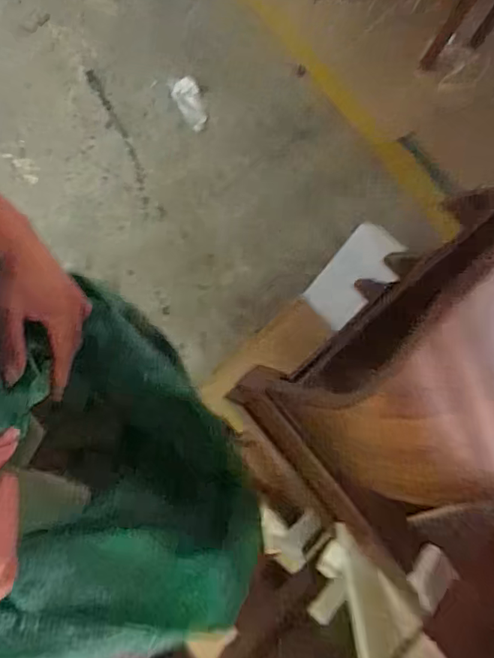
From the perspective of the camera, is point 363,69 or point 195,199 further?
point 363,69

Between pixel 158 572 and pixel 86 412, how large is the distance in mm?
220

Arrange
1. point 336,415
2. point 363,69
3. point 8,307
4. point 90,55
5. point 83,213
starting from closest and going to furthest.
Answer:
point 336,415, point 8,307, point 83,213, point 90,55, point 363,69

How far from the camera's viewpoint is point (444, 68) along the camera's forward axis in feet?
5.999

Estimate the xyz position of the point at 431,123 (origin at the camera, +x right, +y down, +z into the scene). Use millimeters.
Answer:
(767, -874, 2006)

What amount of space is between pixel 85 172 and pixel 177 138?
35.1 cm

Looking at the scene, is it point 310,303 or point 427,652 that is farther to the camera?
point 310,303

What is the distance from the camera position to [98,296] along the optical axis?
0.596 metres

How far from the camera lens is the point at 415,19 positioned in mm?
1745

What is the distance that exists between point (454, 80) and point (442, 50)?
0.410 ft

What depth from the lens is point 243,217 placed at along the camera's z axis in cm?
160.8

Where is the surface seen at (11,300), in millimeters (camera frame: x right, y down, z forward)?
(-234, -29, 460)

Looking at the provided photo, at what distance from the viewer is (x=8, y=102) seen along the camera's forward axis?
1502 millimetres

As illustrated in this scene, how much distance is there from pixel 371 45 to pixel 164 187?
3.626ft

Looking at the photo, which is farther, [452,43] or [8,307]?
[452,43]

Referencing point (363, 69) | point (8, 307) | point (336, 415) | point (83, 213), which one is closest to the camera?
point (336, 415)

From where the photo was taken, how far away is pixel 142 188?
154.9 centimetres

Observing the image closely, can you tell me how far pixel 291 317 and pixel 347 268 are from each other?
227 mm

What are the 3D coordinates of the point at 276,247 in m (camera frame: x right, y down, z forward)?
(0.088, -0.280, 1.587)

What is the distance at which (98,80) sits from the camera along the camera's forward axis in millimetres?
1612

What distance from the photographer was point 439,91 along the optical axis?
6.190ft

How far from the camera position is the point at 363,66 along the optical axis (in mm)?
1911

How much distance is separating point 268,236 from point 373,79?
36.70 inches
